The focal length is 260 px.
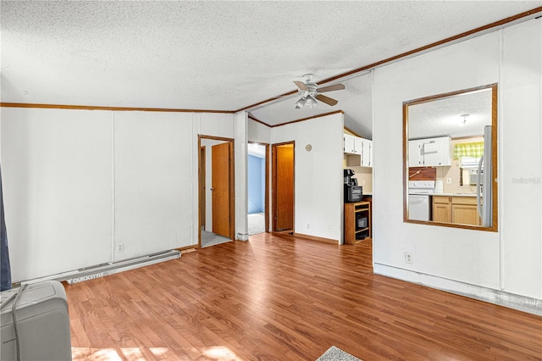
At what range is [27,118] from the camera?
3291 millimetres

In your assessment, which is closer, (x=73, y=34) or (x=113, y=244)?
(x=73, y=34)

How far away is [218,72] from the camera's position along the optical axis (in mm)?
3094

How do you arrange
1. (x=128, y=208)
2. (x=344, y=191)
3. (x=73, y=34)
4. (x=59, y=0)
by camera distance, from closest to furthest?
(x=59, y=0)
(x=73, y=34)
(x=128, y=208)
(x=344, y=191)

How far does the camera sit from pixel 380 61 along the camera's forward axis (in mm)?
3066

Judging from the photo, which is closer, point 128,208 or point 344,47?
point 344,47

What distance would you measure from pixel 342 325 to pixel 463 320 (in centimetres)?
104

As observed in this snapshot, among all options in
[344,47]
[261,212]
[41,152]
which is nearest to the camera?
[344,47]

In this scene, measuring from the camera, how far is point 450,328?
2096 mm

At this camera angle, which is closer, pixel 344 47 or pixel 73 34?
pixel 73 34

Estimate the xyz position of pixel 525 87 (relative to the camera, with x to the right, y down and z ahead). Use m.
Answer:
(2.27, -0.83, 2.33)

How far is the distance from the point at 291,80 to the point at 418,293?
9.62 ft

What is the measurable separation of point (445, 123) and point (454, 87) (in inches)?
25.0

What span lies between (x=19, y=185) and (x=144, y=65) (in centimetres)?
222

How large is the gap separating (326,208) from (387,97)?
251cm

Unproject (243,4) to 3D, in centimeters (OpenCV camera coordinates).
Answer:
(-20, -127, 189)

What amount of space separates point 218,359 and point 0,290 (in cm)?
231

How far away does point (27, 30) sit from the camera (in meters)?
1.93

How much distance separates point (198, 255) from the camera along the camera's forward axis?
4293 mm

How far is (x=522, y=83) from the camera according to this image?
2355 mm

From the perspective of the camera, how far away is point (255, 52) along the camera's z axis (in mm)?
2656

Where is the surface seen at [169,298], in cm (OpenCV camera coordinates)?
(-105, 123, 271)

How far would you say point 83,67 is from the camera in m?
2.62
